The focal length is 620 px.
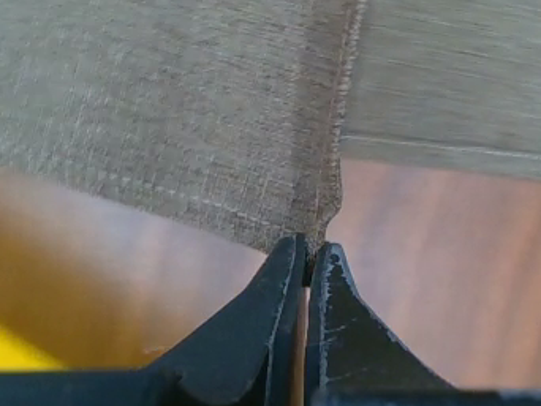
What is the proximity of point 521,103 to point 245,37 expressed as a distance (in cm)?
9.9

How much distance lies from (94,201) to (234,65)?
0.247 feet

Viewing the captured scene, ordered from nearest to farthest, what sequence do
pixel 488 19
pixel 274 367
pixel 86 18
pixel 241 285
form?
pixel 274 367
pixel 86 18
pixel 488 19
pixel 241 285

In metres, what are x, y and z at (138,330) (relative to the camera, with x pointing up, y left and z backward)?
(-0.045, 0.046, -0.229)

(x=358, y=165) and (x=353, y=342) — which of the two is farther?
(x=358, y=165)

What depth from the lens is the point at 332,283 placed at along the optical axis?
0.113 meters

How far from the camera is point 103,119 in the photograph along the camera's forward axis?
17.6 centimetres

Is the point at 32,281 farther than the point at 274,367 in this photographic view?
Yes

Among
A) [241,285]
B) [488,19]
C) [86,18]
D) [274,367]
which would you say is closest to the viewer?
[274,367]

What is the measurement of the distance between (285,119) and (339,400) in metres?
0.141

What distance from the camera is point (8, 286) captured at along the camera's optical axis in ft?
0.736

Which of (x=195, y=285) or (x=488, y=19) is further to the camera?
(x=195, y=285)

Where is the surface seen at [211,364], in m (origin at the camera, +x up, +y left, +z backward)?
(-0.020, 0.007, -0.080)

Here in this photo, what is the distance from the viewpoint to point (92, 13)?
169 millimetres

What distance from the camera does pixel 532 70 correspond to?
0.198 metres

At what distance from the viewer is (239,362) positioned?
80mm

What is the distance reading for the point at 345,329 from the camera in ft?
0.300

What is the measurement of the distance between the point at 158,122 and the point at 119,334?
9.0cm

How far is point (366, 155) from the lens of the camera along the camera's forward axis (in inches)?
8.18

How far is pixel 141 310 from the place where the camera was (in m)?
0.226

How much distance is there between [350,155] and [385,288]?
51 mm

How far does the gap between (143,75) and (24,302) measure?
0.100m

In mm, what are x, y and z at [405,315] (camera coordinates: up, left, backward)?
(-41, -50, -226)
